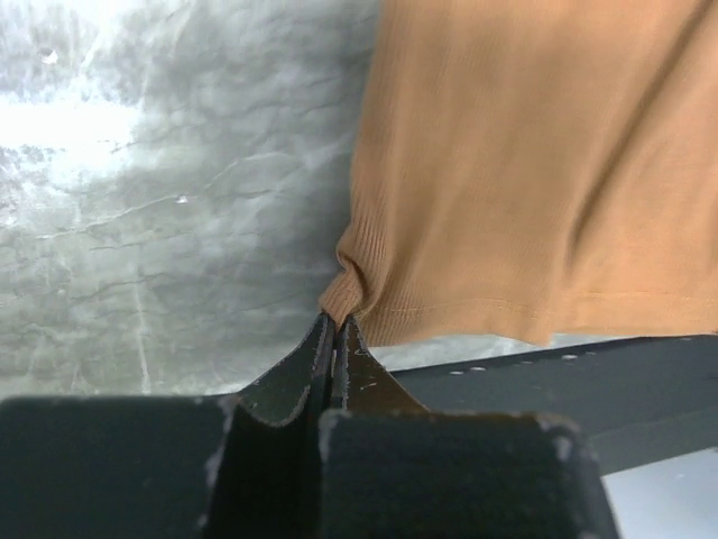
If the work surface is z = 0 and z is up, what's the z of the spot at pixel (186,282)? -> It's 0.0 in up.
